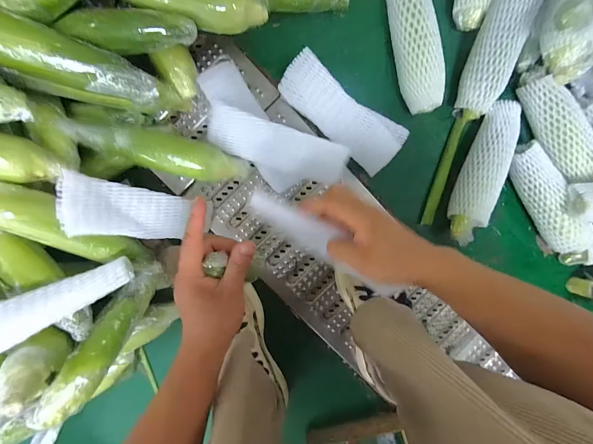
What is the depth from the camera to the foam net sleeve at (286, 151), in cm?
44.4
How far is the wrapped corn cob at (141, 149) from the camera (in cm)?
42.8
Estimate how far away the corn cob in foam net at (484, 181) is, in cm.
51.4
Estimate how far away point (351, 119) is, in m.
0.444
